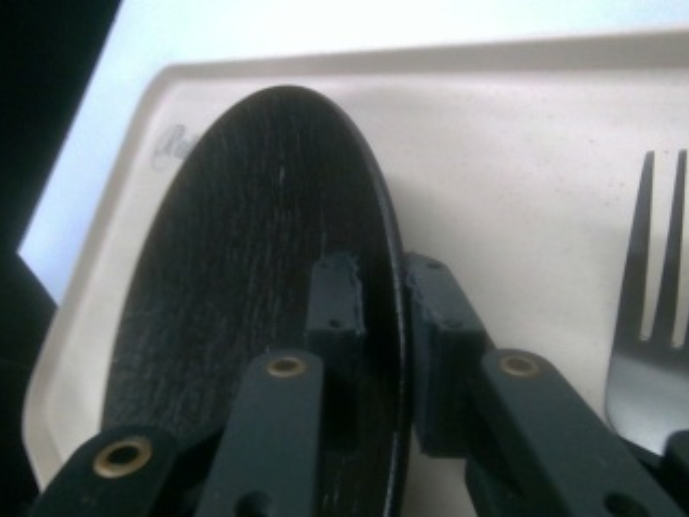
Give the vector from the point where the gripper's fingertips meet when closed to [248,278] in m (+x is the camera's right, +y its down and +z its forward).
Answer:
(-0.042, -0.001, 0.064)

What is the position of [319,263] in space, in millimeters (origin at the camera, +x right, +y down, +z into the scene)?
(-6, 1, 113)

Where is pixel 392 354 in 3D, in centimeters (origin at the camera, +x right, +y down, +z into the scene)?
(0.9, 1.8, 8.7)

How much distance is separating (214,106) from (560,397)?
25.0 cm

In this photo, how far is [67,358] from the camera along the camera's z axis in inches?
12.28

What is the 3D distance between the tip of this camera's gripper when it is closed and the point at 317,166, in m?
0.061

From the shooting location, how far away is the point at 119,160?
1.036 feet

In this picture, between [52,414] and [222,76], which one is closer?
[222,76]

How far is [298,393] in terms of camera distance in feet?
0.217

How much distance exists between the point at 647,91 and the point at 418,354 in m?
0.093

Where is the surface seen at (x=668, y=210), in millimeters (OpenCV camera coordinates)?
(75, -11, 110)

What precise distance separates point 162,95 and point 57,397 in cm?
21.6

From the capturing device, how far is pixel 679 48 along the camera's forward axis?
4.39 inches

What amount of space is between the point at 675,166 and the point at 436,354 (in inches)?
3.18

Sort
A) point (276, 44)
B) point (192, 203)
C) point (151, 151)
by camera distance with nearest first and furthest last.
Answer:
point (192, 203) < point (276, 44) < point (151, 151)

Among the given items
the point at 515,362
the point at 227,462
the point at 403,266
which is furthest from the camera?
the point at 403,266

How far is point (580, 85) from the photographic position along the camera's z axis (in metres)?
0.130

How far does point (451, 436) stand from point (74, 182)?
1.383 ft

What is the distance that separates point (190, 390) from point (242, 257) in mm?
57

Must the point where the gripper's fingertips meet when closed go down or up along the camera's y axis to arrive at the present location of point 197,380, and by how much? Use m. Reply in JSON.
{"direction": "down", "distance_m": 0.039}

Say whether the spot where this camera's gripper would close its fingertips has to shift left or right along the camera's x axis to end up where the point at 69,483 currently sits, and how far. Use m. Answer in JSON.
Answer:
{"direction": "left", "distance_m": 0.037}

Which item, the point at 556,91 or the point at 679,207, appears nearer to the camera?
the point at 679,207

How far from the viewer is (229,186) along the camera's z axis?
0.196m

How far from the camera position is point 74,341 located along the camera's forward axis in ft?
1.025

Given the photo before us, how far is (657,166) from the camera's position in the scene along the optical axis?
113 millimetres

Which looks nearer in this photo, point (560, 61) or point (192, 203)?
point (560, 61)

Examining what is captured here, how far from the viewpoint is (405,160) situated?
0.540 feet
